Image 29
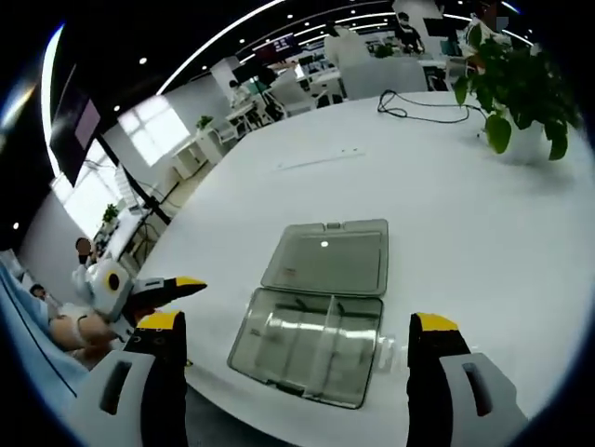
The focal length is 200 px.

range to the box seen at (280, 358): 0.216 m.
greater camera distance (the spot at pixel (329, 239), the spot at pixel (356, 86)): The spot at pixel (356, 86).
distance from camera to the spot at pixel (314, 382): 0.153 m.
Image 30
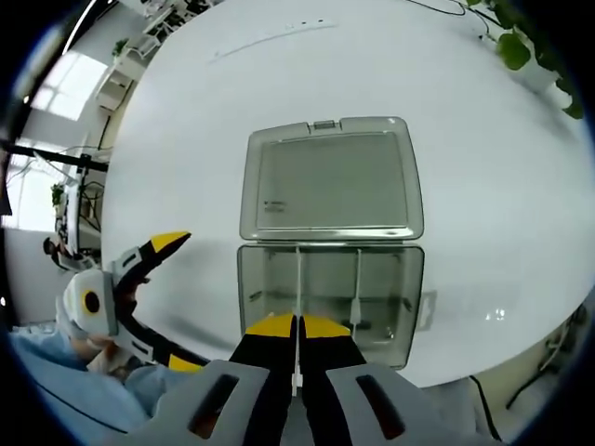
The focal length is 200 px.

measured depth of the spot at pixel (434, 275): 0.164 m.
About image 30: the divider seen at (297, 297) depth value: 0.202 m.
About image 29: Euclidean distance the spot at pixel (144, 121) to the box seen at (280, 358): 5.553 m.
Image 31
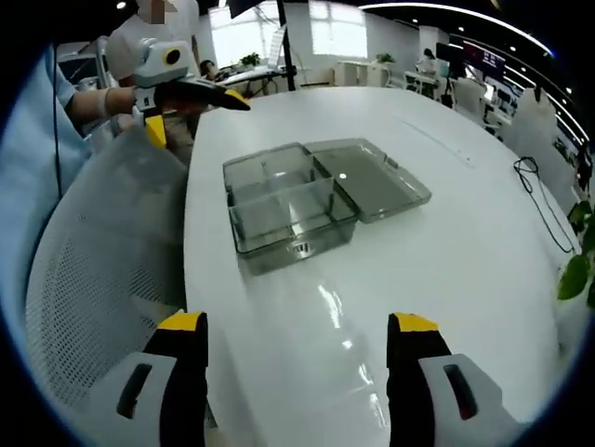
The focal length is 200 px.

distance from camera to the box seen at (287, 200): 0.204 m.
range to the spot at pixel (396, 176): 0.245 m.
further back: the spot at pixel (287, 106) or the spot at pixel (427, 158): The spot at pixel (287, 106).
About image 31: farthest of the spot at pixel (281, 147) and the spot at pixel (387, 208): The spot at pixel (281, 147).
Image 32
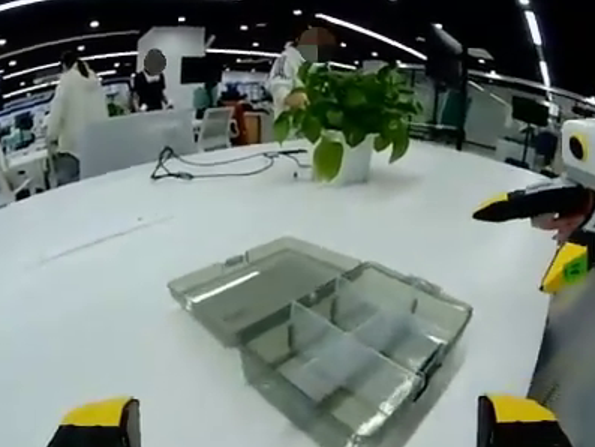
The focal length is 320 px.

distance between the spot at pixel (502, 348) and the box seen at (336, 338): 0.184 m.
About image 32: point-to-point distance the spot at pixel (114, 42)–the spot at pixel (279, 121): 6.124 m.
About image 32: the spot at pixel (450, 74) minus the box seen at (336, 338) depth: 1.543 m.
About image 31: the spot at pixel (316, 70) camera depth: 3.573 m.
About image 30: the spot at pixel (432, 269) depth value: 0.165 m.
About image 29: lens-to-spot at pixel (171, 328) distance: 0.073 m.
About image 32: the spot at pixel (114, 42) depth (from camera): 4.574 m.
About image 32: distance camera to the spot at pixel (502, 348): 0.245 m.
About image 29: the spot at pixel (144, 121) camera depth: 3.191 m.
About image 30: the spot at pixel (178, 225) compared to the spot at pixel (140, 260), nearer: The spot at pixel (140, 260).
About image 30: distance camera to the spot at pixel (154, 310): 0.288 m.
